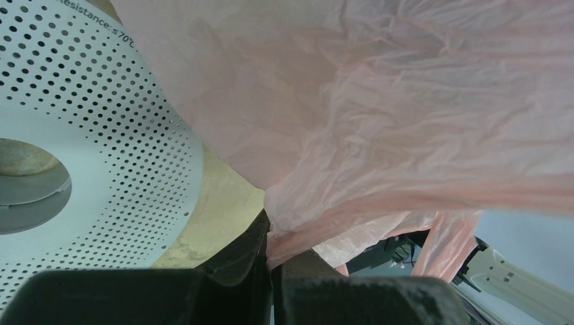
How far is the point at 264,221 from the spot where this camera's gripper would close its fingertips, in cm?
3.0

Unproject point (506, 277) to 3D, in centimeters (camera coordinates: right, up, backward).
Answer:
(31.4, -16.5, -41.9)

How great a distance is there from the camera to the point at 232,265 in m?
0.08

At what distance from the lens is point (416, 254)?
0.61 metres

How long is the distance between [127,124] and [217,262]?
114 mm

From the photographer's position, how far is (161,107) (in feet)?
0.54

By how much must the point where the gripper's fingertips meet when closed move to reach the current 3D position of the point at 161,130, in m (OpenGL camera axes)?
(-0.067, 0.044, -0.019)

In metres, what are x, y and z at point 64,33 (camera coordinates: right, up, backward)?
(-0.099, 0.057, -0.125)

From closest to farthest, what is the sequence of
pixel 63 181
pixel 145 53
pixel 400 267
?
1. pixel 145 53
2. pixel 63 181
3. pixel 400 267

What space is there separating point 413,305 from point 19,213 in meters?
0.22

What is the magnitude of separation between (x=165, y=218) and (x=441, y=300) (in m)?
0.20

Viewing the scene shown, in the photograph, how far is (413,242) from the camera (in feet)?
1.93

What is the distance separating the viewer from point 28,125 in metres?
0.13

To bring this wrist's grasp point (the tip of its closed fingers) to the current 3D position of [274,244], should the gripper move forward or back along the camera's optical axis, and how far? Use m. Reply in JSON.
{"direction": "back", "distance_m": 0.054}

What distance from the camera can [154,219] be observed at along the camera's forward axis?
0.631 ft

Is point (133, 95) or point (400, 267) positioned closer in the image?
point (133, 95)

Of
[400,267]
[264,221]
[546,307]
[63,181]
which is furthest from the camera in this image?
[400,267]

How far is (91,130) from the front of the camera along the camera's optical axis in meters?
0.15

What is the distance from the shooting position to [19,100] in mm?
127

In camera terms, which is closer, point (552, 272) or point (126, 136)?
point (126, 136)

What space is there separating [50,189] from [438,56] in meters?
0.23

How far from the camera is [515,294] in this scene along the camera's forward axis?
399 mm

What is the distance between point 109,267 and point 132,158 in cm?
8.3

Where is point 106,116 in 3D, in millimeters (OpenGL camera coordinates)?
(-96, 25, -149)

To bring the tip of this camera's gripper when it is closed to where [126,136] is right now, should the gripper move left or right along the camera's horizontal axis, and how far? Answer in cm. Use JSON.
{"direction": "left", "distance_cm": 8.3}

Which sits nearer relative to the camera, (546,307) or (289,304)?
(289,304)

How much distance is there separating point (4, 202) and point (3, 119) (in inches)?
2.94
